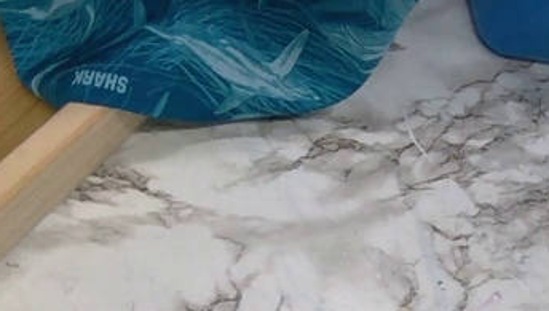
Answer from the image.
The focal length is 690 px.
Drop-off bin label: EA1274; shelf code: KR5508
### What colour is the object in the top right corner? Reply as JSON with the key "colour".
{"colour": "blue"}

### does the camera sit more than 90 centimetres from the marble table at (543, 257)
No.

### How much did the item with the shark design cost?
Can't tell from the photo.

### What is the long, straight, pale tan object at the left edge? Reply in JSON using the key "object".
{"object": "strip of wood"}

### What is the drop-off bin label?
The drop-off bin label is EA1274.

